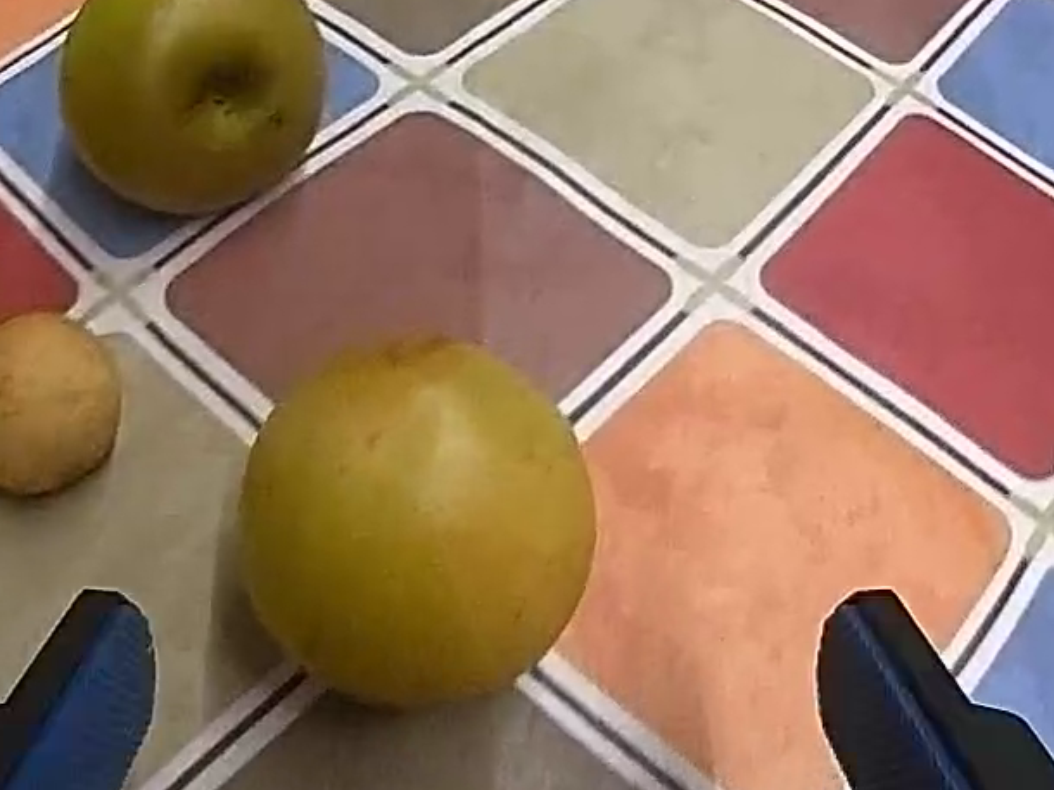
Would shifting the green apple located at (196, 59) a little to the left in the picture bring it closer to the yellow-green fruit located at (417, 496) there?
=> no
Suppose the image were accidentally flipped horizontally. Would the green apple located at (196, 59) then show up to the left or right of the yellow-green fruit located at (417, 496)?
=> right
